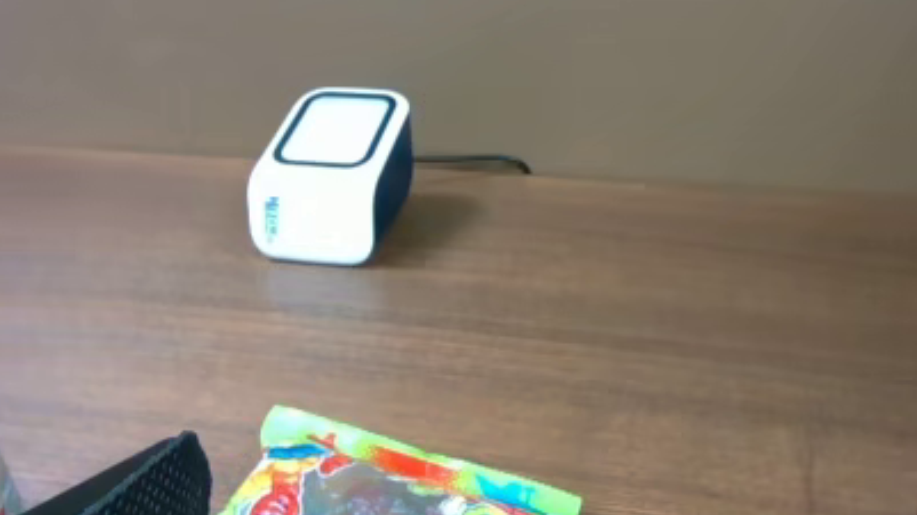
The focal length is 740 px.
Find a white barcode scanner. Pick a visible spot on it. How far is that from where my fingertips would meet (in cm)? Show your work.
Where the fingertips would meet: pixel (563, 476), depth: about 9.5 cm
White barcode scanner: pixel (335, 168), depth: about 49.2 cm
Forward = object depth - fingertip depth = 49.2 - 9.5 = 39.7 cm
Right of the fingertips: about -15.2 cm
Down from the fingertips: about -5.8 cm
Straight-line distance = sqrt(forward^2 + right^2 + down^2) = sqrt(39.7^2 + (-15.2)^2 + (-5.8)^2) = 42.9 cm
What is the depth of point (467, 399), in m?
0.38
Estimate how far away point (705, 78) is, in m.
0.59
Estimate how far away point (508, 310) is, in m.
0.45
